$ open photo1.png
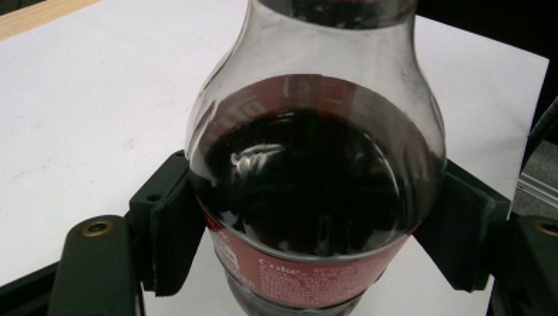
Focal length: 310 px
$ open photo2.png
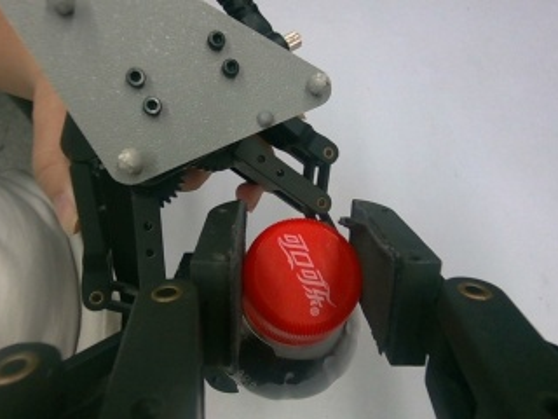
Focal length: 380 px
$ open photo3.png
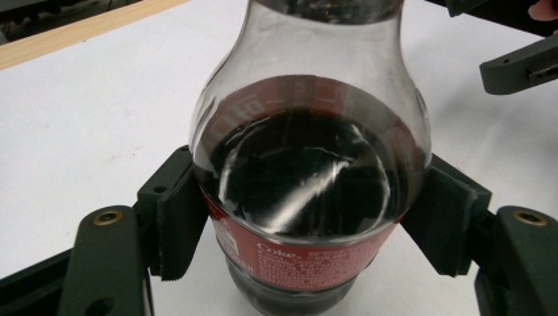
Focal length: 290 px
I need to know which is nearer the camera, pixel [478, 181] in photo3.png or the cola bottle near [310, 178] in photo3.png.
cola bottle near [310, 178] in photo3.png
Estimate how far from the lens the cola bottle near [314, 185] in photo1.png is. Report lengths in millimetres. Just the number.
65
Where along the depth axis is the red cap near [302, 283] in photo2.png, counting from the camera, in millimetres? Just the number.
88
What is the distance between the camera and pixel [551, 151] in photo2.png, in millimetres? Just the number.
340
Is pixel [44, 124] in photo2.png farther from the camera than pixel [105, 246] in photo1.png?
yes
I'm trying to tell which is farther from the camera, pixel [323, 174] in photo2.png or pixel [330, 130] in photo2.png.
pixel [330, 130] in photo2.png
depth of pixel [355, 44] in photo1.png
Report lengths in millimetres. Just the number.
59
